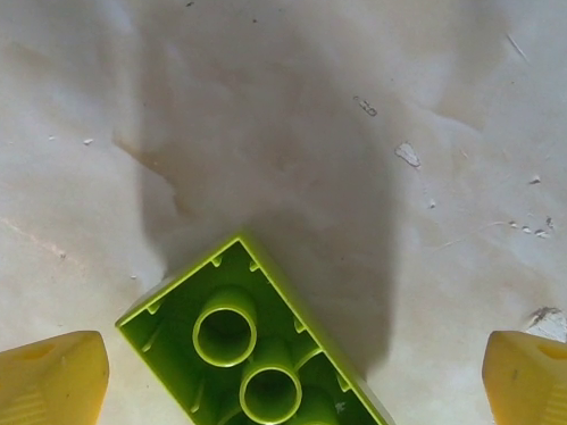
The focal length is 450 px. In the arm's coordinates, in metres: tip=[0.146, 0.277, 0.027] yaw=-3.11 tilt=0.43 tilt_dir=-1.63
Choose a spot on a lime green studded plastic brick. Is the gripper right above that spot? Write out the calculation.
Lime green studded plastic brick: at (227, 336)
Where the gripper would land: (296, 347)
Error right in the image ≈ -0.015 m
Error up in the image ≈ 0.001 m
Image right, in the arm's axes = (cos(yaw), sin(yaw)) = (cos(-3.11), sin(-3.11)) = (-1.000, -0.032)
Image up, in the arm's axes = (-sin(yaw), cos(yaw)) = (0.032, -1.000)
Move = error right × image right + error up × image up = -0.015 × (-1.000, -0.032) + 0.001 × (0.032, -1.000) = (0.015, -0.001) m
Goal = tip + move = (0.146, 0.277) + (0.015, -0.001) = (0.161, 0.276) m
Length of the move = √(0.015² + (-0.001)²) = 0.015 m
Lined up (within 0.02 m)? 0.015 < 0.02, so yes
